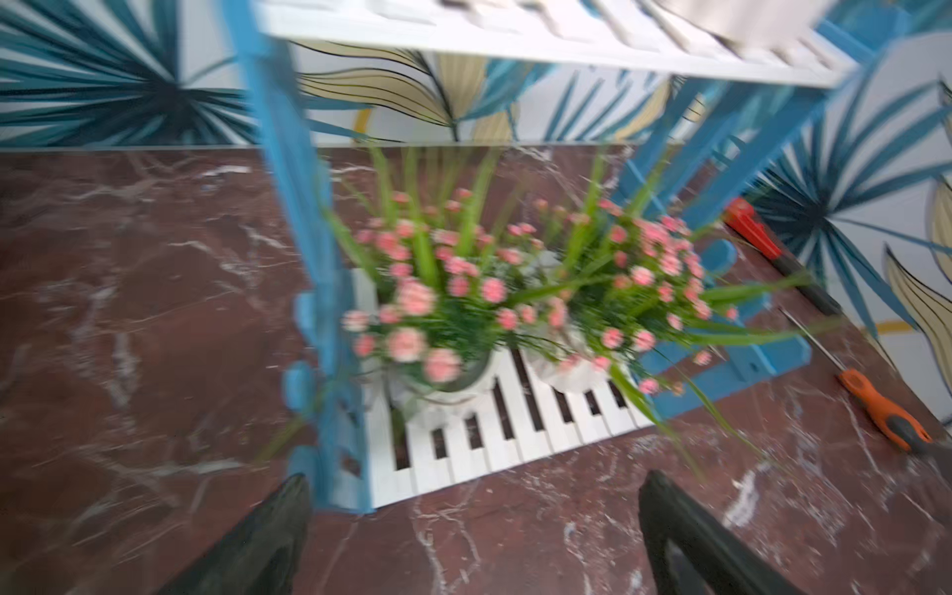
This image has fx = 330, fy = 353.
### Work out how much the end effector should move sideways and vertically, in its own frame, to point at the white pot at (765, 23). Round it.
12 centimetres right / 12 centimetres up.

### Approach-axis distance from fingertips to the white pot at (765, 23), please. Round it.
11 centimetres.

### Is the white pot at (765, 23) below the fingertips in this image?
No.

